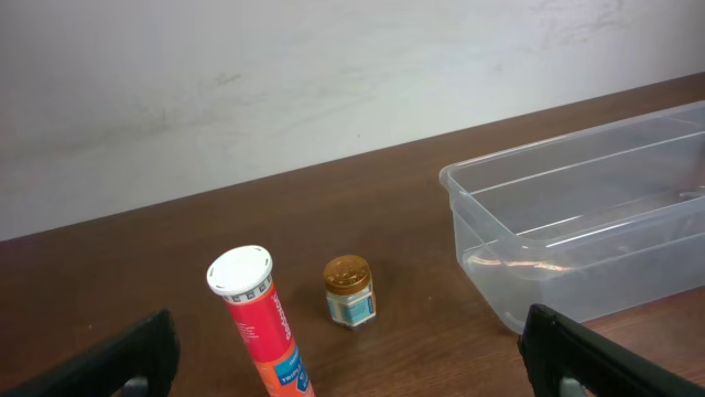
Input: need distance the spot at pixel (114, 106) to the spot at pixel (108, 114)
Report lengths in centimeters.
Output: Estimated: 1.5 centimeters.
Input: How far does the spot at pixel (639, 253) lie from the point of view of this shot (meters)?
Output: About 0.238 meters from the camera.
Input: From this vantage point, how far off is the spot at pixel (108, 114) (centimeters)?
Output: It's about 52.4 centimeters away.
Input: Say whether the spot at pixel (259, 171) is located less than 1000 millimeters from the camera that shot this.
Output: Yes
